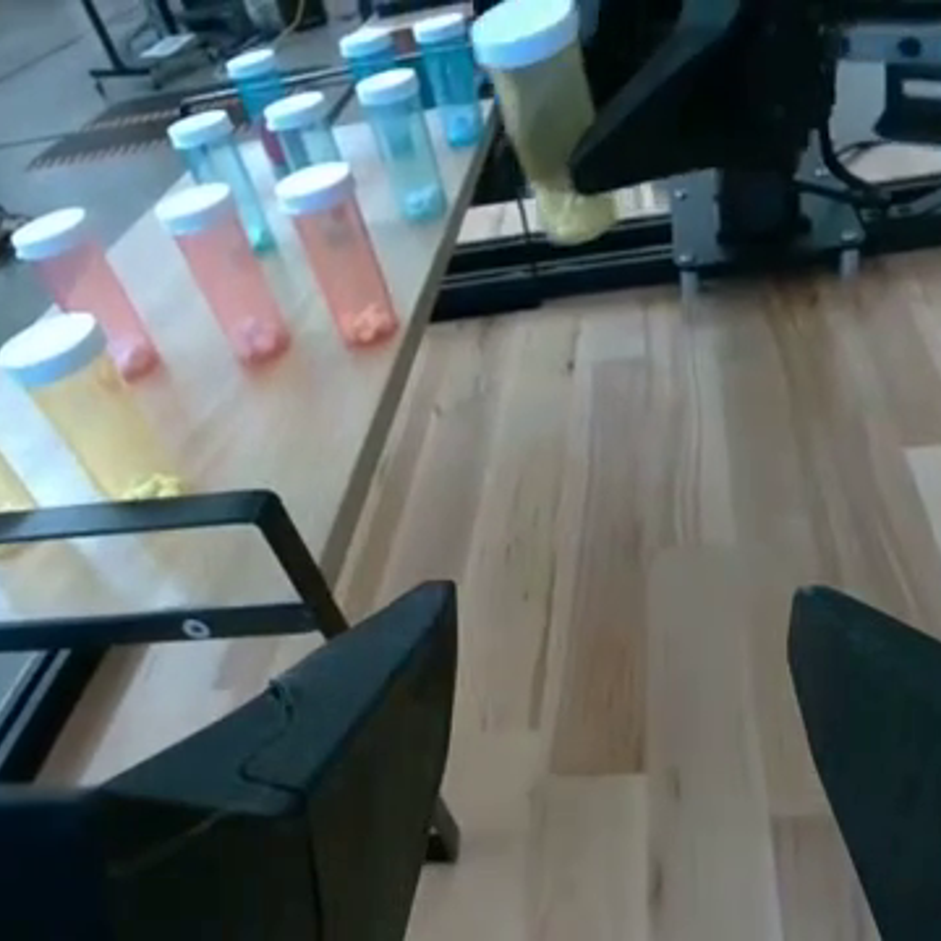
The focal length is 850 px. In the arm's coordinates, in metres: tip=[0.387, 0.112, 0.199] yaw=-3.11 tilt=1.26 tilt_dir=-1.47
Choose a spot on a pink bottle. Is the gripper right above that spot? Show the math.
Pink bottle: pixel (199, 210)
Going straight down, the gripper lands: below the image
Error right in the image ≈ -0.133 m
Error up in the image ≈ 0.201 m
Image right, in the arm's axes = (cos(yaw), sin(yaw)) = (cos(-3.11), sin(-3.11)) = (-1.000, -0.032)
Image up, in the arm's axes = (-sin(yaw), cos(yaw)) = (0.032, -1.000)
Move = error right * image right + error up * image up = -0.133 * (-1.000, -0.032) + 0.201 * (0.032, -1.000) = (0.139, -0.197) m
New position = tip + move = (0.387, 0.112) + (0.139, -0.197) = (0.526, -0.085) m
Distance to move = sqrt(0.139^2 + (-0.197)^2) = 0.241 m
Lined up (within 0.02 m)? 0.241 >= 0.02, so no
